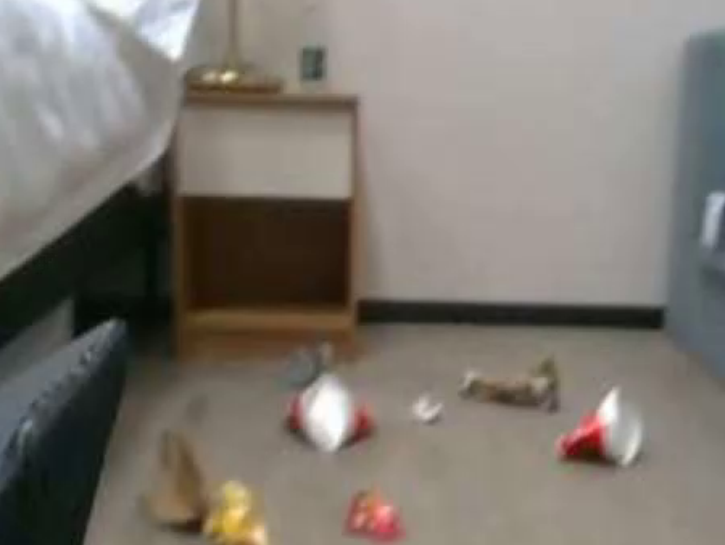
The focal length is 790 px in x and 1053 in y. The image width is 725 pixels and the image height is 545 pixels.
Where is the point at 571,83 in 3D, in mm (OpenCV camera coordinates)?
(489, -328, 1881)

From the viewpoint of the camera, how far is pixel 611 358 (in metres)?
1.75

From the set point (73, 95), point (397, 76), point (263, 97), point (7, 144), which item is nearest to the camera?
point (7, 144)

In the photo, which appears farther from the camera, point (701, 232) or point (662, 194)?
point (662, 194)

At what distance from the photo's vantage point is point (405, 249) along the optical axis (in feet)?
6.31

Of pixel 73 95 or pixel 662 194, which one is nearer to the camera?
pixel 73 95

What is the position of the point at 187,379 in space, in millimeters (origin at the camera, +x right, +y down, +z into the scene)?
(-334, 157, 1498)

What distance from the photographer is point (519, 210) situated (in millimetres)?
1924

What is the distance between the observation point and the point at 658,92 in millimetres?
1894

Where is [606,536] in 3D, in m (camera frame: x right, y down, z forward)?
(0.324, 0.263, 1.034)

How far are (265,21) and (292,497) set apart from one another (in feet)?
3.28

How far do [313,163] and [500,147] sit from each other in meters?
0.53

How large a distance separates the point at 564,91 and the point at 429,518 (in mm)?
1075

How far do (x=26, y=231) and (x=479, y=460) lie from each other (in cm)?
70.6

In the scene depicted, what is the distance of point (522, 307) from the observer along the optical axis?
1957 millimetres

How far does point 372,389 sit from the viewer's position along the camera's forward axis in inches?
58.89

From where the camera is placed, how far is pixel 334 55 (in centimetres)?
184.1

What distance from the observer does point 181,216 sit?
1.58 m

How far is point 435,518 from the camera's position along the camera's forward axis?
1.05 m

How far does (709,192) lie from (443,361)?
0.67m

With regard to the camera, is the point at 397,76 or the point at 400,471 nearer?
the point at 400,471

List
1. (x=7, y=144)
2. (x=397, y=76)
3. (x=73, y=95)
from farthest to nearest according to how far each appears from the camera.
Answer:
(x=397, y=76), (x=73, y=95), (x=7, y=144)

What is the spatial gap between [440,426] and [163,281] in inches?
30.18
